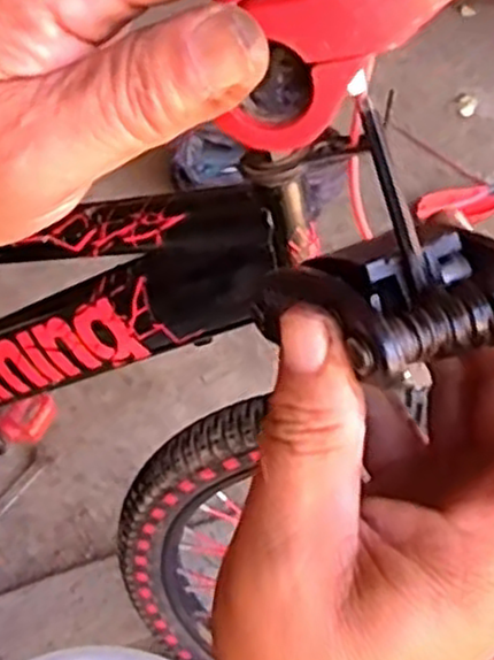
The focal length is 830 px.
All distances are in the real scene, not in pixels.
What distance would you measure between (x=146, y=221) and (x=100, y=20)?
0.361 m

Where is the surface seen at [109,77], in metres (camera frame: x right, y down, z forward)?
(-0.031, -0.056, 0.183)

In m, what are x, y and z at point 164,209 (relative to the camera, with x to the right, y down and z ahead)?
(-0.055, -0.078, 0.541)

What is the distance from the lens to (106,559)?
3.345 ft

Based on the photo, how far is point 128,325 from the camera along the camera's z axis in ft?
2.005

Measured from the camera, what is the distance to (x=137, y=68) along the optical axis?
183 mm

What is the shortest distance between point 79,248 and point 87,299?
5.2 cm

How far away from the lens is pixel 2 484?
3.642 feet

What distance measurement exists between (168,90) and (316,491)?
3.89 inches

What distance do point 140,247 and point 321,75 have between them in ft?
1.258

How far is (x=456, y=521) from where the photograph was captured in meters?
0.194

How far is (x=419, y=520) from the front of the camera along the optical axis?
199 mm

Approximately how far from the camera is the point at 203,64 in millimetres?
178

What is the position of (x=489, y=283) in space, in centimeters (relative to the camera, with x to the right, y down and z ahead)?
(5.5, -1.0, 19.9)

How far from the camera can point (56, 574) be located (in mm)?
997

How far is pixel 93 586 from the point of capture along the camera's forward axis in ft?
3.259

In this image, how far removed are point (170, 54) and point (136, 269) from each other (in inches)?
16.25
